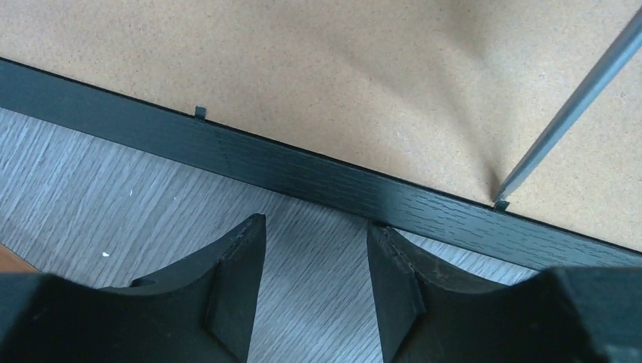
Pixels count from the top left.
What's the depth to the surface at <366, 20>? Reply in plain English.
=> Maybe 5 inches.
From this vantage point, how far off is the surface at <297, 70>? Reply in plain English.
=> About 5 inches from the camera.
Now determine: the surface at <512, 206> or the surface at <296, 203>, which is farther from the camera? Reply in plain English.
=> The more distant is the surface at <296, 203>.
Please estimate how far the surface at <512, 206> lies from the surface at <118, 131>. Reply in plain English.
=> roughly 7 inches
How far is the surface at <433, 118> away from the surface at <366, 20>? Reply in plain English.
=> ~2 inches
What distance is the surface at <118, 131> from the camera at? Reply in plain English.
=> That's 6 inches.
